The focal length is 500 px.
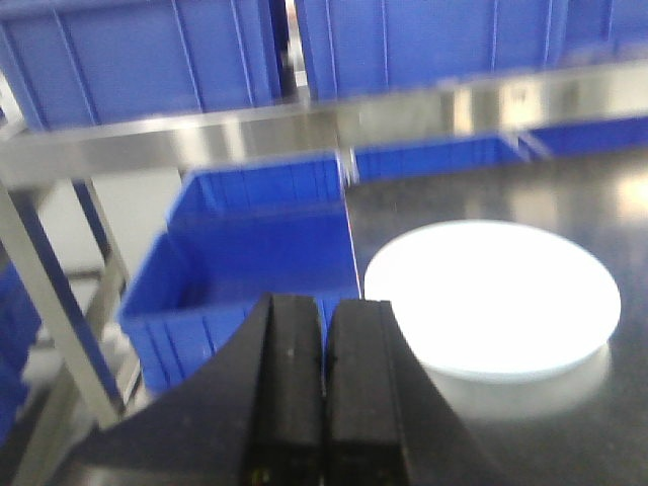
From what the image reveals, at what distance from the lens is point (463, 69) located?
0.625 metres

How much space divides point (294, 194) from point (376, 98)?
35.70 inches

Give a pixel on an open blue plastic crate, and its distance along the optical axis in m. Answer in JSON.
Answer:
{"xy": [253, 263], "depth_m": 1.197}

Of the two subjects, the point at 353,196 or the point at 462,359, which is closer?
the point at 462,359

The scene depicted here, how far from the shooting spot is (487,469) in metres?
0.065

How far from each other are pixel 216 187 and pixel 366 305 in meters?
1.376

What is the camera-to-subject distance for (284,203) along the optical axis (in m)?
1.469

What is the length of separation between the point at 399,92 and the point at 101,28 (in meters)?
0.356

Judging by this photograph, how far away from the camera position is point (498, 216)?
0.510 m

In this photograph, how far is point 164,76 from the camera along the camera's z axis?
614 mm

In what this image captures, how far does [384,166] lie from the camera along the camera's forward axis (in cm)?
122.6

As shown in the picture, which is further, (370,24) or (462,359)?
(370,24)

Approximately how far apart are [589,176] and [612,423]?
0.338 metres

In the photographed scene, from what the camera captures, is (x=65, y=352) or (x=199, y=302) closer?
(x=65, y=352)

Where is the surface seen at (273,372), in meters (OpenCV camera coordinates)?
(-0.007, 0.027, 0.090)

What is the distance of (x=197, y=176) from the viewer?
4.558 ft

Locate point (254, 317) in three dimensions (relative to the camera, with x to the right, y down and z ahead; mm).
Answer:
(-12, 20, 103)

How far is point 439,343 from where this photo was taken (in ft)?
1.178
